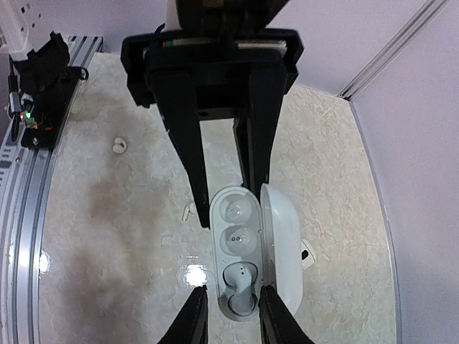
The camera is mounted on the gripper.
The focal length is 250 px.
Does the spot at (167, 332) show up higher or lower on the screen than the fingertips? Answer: Lower
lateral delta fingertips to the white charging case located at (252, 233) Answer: Right: 0.9cm
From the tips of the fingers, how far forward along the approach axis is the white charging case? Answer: 2.4cm
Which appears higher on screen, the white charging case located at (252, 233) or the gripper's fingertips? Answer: The white charging case located at (252, 233)
